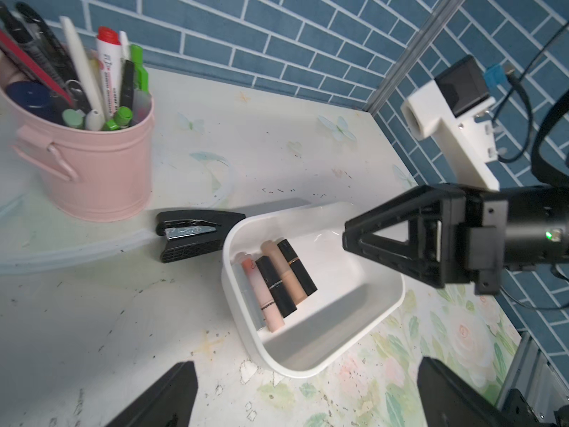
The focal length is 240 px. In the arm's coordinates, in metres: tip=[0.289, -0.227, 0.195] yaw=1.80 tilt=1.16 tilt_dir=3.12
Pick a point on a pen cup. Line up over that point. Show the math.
Pen cup: pixel (94, 166)
Going straight down, the gripper lands at: (208, 392)
Error right in the picture ≈ -0.138 m
Error up in the picture ≈ 0.138 m
Picture right, in the arm's axes = (cos(yaw), sin(yaw)) = (cos(1.80), sin(1.80)) = (-0.227, 0.974)
Picture up, in the arm's axes = (-sin(yaw), cos(yaw)) = (-0.974, -0.227)
Move = error right * picture right + error up * picture up = -0.138 * (-0.227, 0.974) + 0.138 * (-0.974, -0.227) = (-0.103, -0.166) m
Target = tip + move = (0.289, -0.227) + (-0.103, -0.166) = (0.186, -0.393) m
Distance to move = sqrt((-0.103)^2 + (-0.166)^2) = 0.195 m
Lined up to begin with (within 0.02 m)? 0.195 >= 0.02, so no
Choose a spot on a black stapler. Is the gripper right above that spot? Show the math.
Black stapler: pixel (194, 230)
Going straight down, the gripper lands at: (208, 392)
Error right in the picture ≈ -0.054 m
Error up in the picture ≈ 0.144 m
Picture right, in the arm's axes = (cos(yaw), sin(yaw)) = (cos(1.80), sin(1.80)) = (-0.227, 0.974)
Picture up, in the arm's axes = (-sin(yaw), cos(yaw)) = (-0.974, -0.227)
Move = error right * picture right + error up * picture up = -0.054 * (-0.227, 0.974) + 0.144 * (-0.974, -0.227) = (-0.128, -0.085) m
Target = tip + move = (0.289, -0.227) + (-0.128, -0.085) = (0.161, -0.312) m
Distance to move = sqrt((-0.128)^2 + (-0.085)^2) = 0.154 m
Lined up (within 0.02 m)? 0.154 >= 0.02, so no
